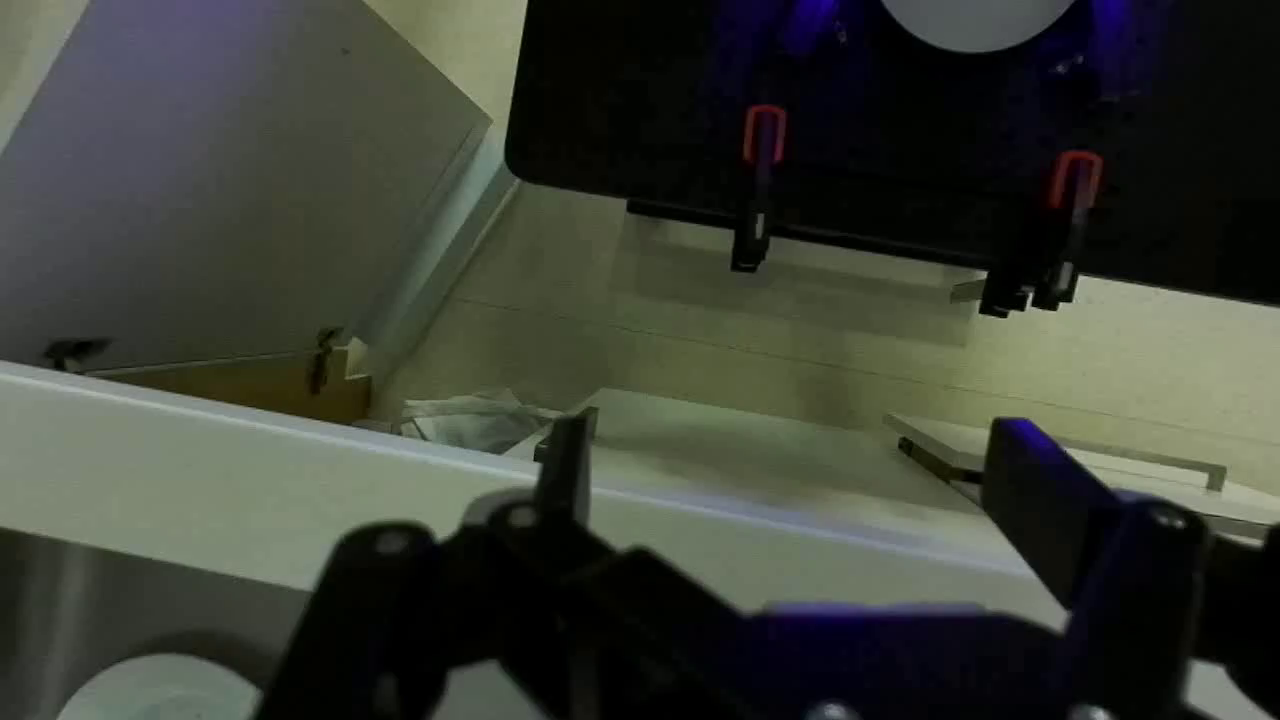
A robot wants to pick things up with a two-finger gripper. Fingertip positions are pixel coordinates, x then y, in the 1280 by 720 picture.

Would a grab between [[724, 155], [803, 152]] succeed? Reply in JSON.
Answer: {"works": true}

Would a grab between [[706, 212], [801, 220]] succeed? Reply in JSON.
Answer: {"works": true}

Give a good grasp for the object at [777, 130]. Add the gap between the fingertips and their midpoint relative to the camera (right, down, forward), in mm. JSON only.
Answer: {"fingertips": [[726, 184], [784, 189]], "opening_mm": 42, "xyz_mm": [80, -128, 532]}

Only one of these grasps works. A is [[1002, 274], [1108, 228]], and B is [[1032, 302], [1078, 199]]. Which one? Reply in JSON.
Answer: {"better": "A", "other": "too_narrow"}

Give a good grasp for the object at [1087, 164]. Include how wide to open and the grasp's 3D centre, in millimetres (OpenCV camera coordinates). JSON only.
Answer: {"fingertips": [[1030, 224], [1088, 236]], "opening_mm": 41, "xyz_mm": [291, -93, 515]}

